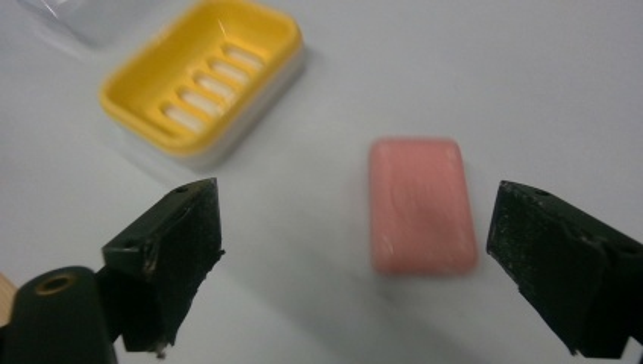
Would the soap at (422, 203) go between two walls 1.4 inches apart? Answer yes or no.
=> no
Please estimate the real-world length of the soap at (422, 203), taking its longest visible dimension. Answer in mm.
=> 78 millimetres
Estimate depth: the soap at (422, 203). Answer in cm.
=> 17.5 centimetres
